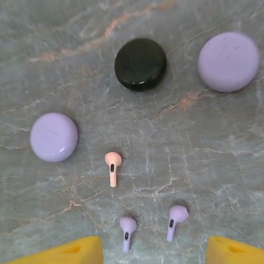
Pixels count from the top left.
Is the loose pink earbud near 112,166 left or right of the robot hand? left
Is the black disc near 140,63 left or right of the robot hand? left
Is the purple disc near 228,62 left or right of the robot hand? right
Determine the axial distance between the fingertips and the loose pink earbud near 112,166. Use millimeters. 136 millimeters
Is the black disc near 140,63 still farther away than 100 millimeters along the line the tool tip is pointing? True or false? true
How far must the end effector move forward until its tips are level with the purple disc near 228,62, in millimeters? 146 millimeters
